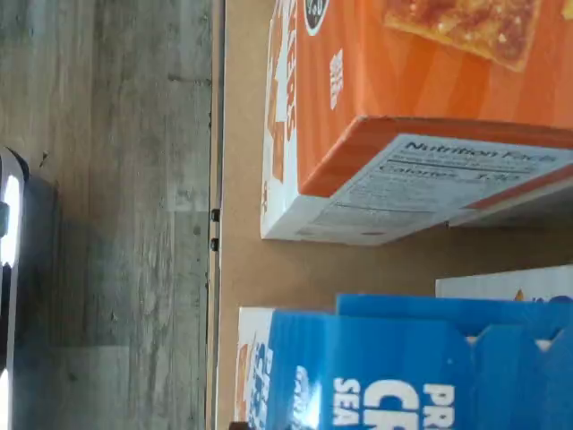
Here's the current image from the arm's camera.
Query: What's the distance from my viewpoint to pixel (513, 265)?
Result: 340 millimetres
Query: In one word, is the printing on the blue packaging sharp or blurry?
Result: Blurry
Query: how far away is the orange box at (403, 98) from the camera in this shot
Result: 116 millimetres
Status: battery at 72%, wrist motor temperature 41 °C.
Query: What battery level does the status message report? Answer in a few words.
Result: 72%
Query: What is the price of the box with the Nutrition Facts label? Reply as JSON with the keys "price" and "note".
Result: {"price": null, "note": "can't tell from the photo"}
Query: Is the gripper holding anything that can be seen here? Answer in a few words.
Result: Nothing that can be seen
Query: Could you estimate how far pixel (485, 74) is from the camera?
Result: 118 millimetres
